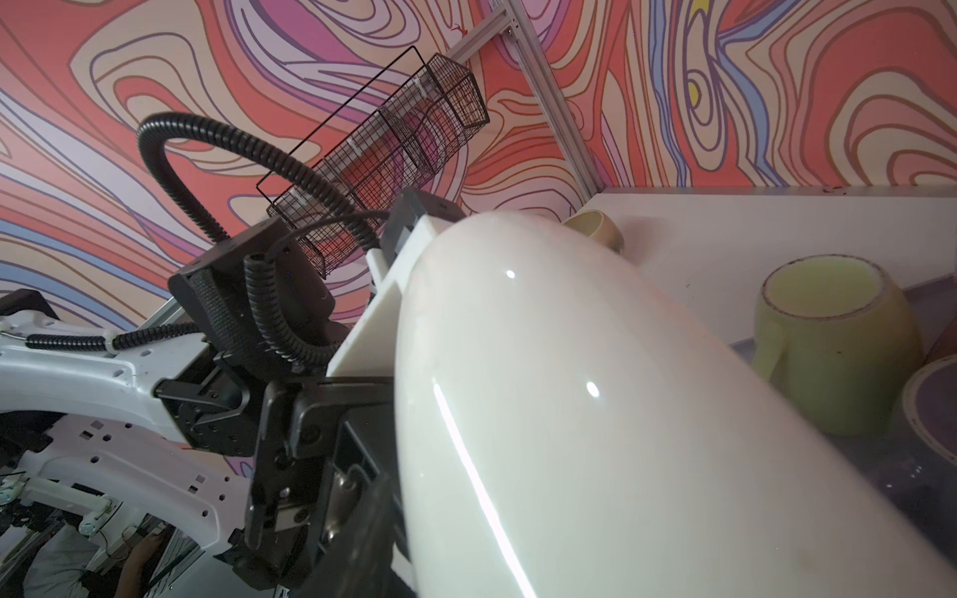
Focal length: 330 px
I'm aiming for the pale glazed mug at (x=839, y=354): left or right from here?
1) right
2) left

1)

From where this photo was taken, how far away is the pale glazed mug at (x=839, y=354)?
1) 20.7 centimeters
2) 12.7 centimeters

1)

